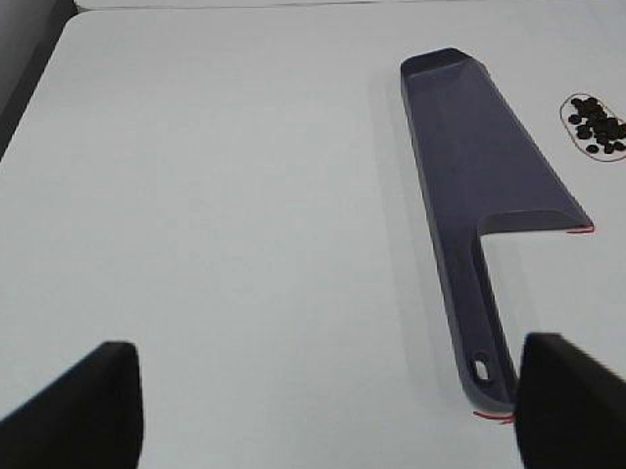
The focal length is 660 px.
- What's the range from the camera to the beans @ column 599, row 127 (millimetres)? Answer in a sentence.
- The beans @ column 599, row 127 sits about 522 mm away.
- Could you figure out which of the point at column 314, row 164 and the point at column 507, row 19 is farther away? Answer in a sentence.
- That's the point at column 507, row 19.
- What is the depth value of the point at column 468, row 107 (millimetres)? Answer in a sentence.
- Its depth is about 541 mm.
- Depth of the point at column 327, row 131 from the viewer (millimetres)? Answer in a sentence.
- The depth is 533 mm.
